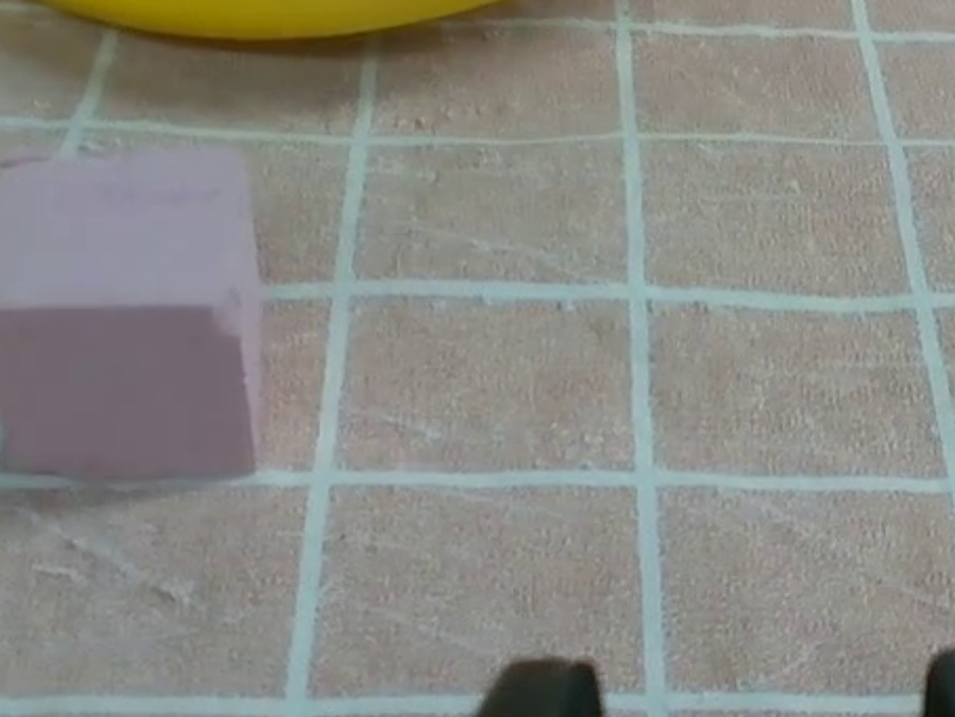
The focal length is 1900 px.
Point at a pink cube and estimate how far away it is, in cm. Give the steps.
Position in the image: (123, 297)
Endpoints: (116, 155), (127, 481)
Apparent size = √((127 - 116)² + (481 - 155)²) = 326 px
Physical size ≈ 4.7 cm
Depth = focal length · physical size / apparent size = 1900 · 4.7 / 326 = 27.4 cm
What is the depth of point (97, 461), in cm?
27.5
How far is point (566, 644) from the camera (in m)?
0.261
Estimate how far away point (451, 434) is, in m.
0.288
